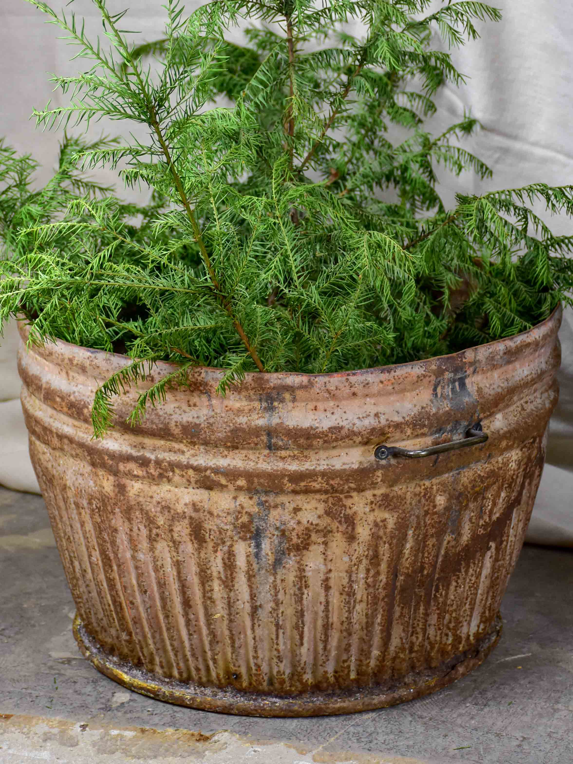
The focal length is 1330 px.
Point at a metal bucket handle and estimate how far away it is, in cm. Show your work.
Position in the image: (434, 449)
Endpoints: (374, 457), (487, 435)
Size in pixels = √((487 − 374)² + (457 − 435)²) = 115 px
Real size ≈ 9.3 cm
Distance = focal length × real size ÷ size in pixels = 1330 × 9.3 ÷ 115 = 107.6 cm
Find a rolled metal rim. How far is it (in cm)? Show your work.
Position in the image: (324, 377)
Endpoints: (26, 338), (561, 312)
Size in pixels = √((561 − 26)² + (338 − 312)²) = 536 px
Real size ≈ 42.8 cm
Distance = focal length × real size ÷ size in pixels = 1330 × 42.8 ÷ 536 = 106.2 cm
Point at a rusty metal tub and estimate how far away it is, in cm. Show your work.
Position in the image: (294, 523)
Endpoints: (57, 542), (531, 500)
Size in pixels = √((531 − 57)² + (542 − 500)²) = 476 px
Real size ≈ 40.0 cm
Distance = focal length × real size ÷ size in pixels = 1330 × 40.0 ÷ 476 = 111.8 cm
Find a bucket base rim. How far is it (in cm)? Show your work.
Position in the image: (284, 701)
Endpoints: (104, 674), (492, 649)
Size in pixels = √((492 − 104)² + (674 − 649)²) = 389 px
Real size ≈ 34.6 cm
Distance = focal length × real size ÷ size in pixels = 1330 × 34.6 ÷ 389 = 118.3 cm
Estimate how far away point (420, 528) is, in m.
1.112
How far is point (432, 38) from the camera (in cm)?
145.7
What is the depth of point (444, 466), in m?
1.101
